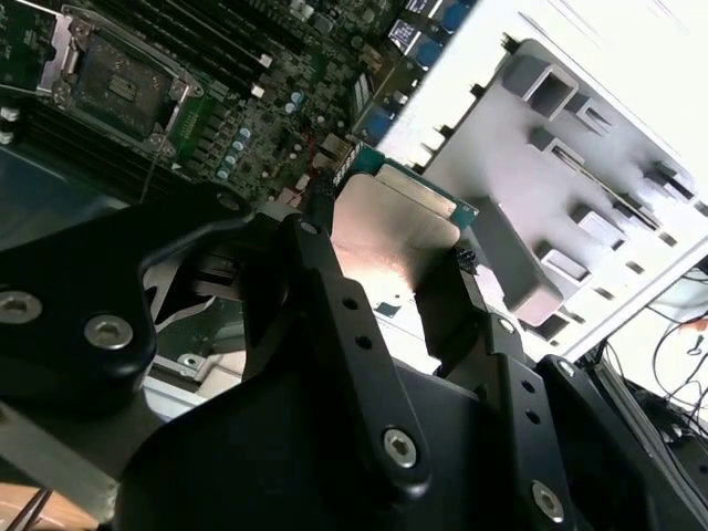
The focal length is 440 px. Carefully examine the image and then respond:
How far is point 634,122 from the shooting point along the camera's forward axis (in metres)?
0.363

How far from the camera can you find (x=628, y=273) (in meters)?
0.455

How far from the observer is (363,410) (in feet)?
0.211

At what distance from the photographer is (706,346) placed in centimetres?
148.9

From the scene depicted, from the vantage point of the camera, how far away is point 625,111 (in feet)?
1.177

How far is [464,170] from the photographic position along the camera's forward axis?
38.2 cm

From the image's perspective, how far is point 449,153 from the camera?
37.5 centimetres

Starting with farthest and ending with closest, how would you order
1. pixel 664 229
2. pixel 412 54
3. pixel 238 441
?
pixel 664 229 → pixel 412 54 → pixel 238 441

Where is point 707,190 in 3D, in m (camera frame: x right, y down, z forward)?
(0.332, -0.068, 0.405)

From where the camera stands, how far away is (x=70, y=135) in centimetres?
34.1

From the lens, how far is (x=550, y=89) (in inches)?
12.68

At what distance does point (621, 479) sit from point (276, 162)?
321 millimetres

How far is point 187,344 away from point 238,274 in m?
0.198

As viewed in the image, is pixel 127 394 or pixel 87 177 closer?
pixel 127 394

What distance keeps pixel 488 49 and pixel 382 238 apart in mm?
266

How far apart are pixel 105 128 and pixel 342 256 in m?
0.289

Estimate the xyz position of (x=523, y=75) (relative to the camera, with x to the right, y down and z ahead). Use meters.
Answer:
(0.128, -0.140, 0.324)

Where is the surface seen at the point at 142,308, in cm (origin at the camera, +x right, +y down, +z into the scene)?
(-3.3, 0.7, 7.0)

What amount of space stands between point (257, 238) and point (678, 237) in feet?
1.563

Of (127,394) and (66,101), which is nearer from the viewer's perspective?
(127,394)

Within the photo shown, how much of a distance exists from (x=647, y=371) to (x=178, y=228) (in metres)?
1.868

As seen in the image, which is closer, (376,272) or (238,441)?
(238,441)

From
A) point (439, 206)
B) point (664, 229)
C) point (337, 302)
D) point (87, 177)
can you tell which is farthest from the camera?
point (664, 229)
